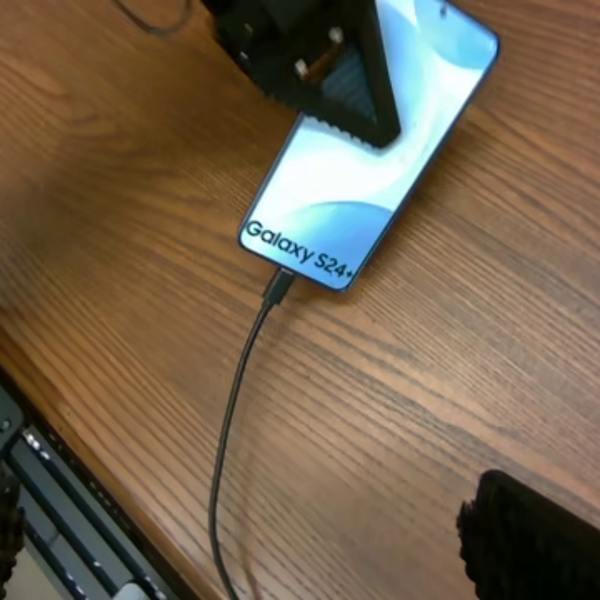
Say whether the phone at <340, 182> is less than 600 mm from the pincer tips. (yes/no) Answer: yes
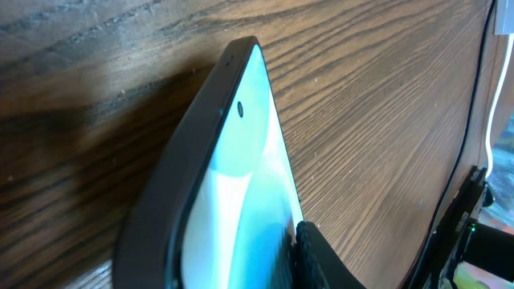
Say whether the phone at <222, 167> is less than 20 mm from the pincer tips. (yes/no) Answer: no
